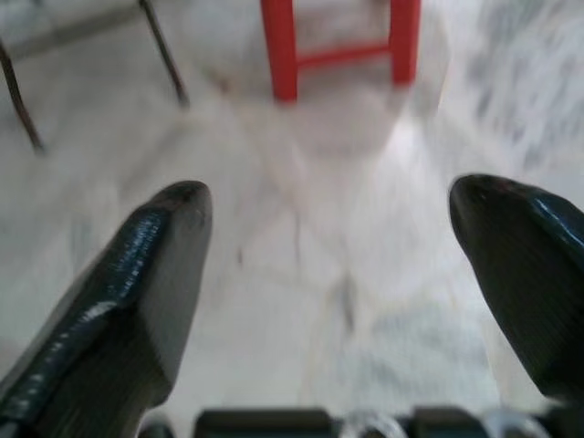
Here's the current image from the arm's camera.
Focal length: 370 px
From this vantage point, how far off is pixel (545, 213) in cm? Number only.
=> 6.6
Depth estimate for pixel (255, 112), please. Measure in cm. Number only.
=> 93.6
What's the range from the camera to pixel (232, 190) in cm? Number only.
=> 87.2
How far does the camera sit from pixel (385, 109) in cm? Number only.
=> 88.8
From the camera, how far is pixel (140, 139) in cm? Number only.
=> 95.4
Estimate the camera's range to pixel (303, 108). Measure in cm. Number only.
=> 92.1
